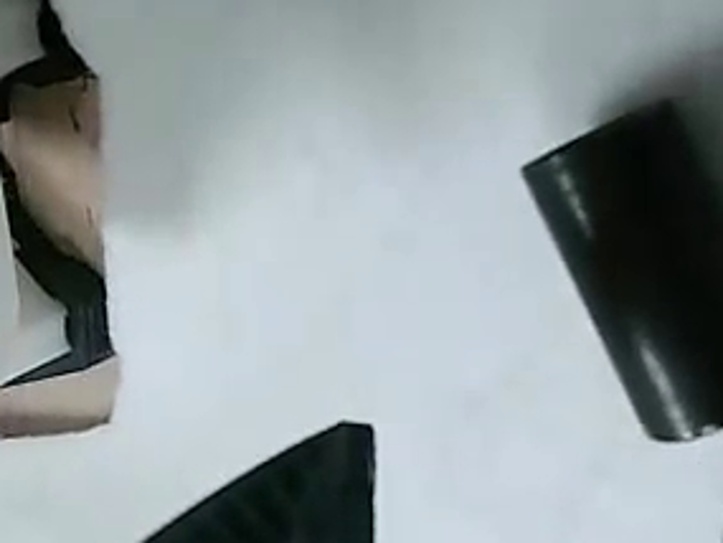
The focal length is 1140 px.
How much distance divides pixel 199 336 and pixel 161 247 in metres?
0.02

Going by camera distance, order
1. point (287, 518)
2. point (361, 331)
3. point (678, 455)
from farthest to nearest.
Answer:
point (361, 331), point (678, 455), point (287, 518)

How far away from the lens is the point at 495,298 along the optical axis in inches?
6.00

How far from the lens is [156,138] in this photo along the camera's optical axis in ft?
0.60

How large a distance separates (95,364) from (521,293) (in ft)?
0.32

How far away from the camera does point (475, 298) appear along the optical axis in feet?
0.51

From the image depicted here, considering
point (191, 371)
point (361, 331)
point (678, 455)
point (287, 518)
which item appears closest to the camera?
point (287, 518)

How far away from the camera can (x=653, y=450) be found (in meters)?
0.14

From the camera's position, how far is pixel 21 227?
0.702ft

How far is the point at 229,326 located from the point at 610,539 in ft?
0.23

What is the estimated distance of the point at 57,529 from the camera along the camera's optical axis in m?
0.24

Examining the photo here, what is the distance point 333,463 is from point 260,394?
0.207ft

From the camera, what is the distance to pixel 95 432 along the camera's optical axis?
22.1 cm

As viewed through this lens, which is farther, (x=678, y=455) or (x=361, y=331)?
(x=361, y=331)

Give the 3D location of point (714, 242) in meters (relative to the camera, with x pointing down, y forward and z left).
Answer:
(-0.003, 0.126, -0.039)

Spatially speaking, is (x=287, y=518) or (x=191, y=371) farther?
(x=191, y=371)

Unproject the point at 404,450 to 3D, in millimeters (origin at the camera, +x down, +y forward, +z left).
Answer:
(27, 172, -7)

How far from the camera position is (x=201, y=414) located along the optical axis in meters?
0.20

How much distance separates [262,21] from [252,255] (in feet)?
0.12

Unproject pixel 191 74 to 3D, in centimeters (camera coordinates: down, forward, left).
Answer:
(-2.9, 17.4, 2.5)

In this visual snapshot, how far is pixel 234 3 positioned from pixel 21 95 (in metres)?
0.05

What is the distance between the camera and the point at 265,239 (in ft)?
0.57
